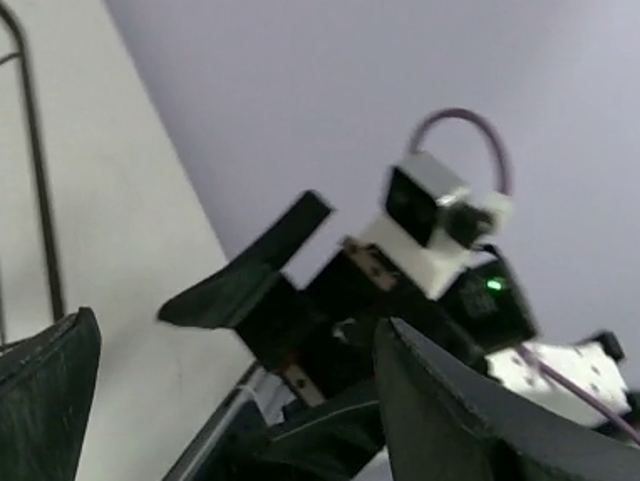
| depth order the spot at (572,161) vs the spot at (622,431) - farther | spot at (572,161) |
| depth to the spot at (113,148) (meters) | 0.702 |
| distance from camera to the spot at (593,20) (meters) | 0.780 |
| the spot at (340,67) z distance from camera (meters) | 0.841 |
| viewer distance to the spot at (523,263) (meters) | 0.853 |
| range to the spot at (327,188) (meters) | 0.878 |
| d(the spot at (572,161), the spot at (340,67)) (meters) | 0.304 |
